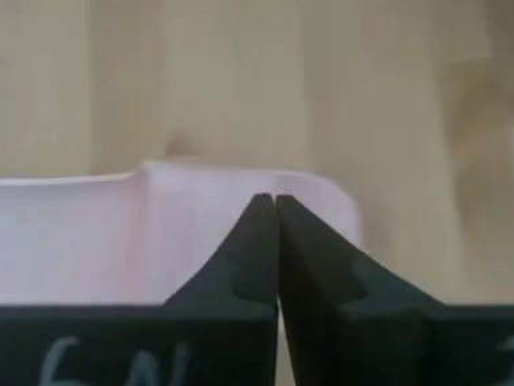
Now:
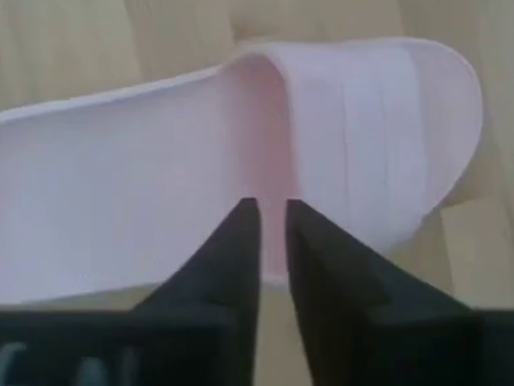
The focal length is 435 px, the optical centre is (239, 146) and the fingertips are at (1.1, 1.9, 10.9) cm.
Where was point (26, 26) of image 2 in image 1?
[19, 125]
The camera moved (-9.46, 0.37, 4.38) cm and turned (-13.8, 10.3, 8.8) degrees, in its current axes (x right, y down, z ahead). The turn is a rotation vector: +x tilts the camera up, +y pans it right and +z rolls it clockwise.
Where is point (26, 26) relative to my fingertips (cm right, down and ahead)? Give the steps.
In image 1: (19, 125)
Lens distortion: small
With the camera's turn undone = (19, 125) rotated by (13.8, -10.3, -8.8) degrees = (-110, 54)
Parallax in x = -110 - 26 = -136 px
Pixels from centre = -110 - 239 = -349 px
Depth = (focal length * move right - pixels from centre * move ahead) / parallax = (435 * (-9.46) - (-349) * 4.38) / (-136) = (-4115.1 - (-1528.62)) / (-136) = -2586.48 / (-136) = 19.0 cm
Right of the camera = (x - centre x) * depth / focal length = (26 - 239) * 19.0 / 435 = -9.3 cm
Down from the camera = (y - centre y) * depth / focal length = (26 - 146) * 19.0 / 435 = -5.2 cm
Offset = (right, down, depth) - fingertips = (-9.3, -5.2, 19.0) - (1.1, 1.9, 10.9) = (-10.4, -7.1, 8.1) cm
Between the fingers? no
